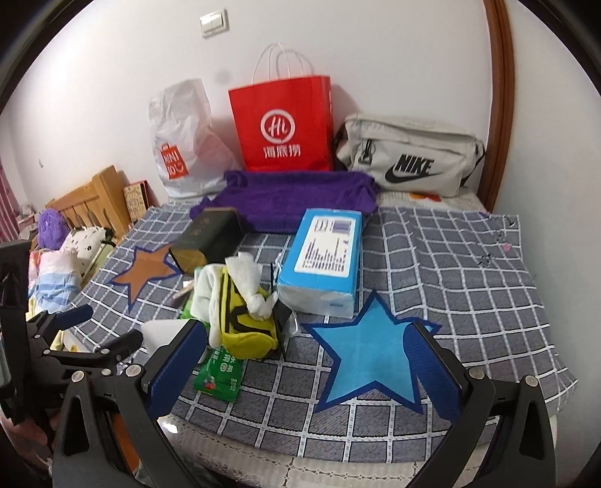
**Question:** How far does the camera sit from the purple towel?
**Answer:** Looks like 20.0 inches.

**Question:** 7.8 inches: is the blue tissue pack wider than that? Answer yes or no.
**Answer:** No

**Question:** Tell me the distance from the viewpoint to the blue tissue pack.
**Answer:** It's roughly 10.3 inches from the lens.

